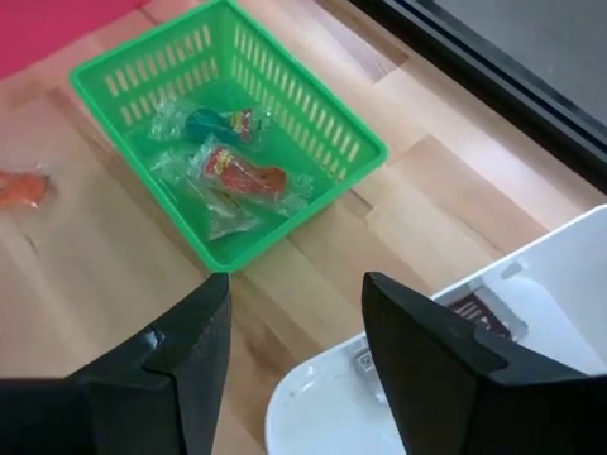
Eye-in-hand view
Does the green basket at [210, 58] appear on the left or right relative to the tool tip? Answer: Left
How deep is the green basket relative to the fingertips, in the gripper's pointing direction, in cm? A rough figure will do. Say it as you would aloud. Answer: Twenty-one centimetres
